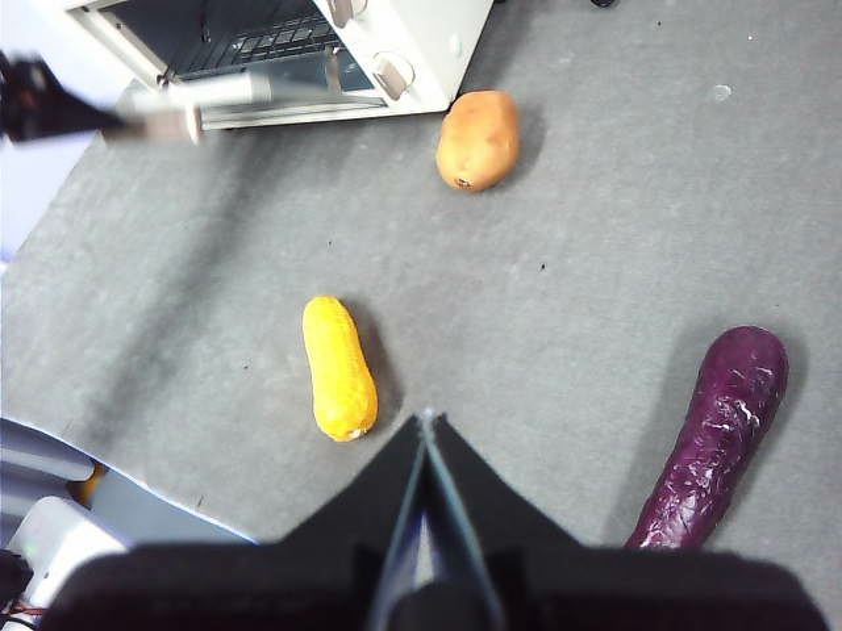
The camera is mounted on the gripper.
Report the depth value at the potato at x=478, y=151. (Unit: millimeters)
~453 millimeters
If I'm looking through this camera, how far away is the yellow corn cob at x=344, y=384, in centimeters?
~42.2 centimeters
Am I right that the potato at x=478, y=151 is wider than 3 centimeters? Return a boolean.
true
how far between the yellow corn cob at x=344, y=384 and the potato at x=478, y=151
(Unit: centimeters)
~20.3 centimeters
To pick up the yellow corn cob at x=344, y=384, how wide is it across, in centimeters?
~4.2 centimeters
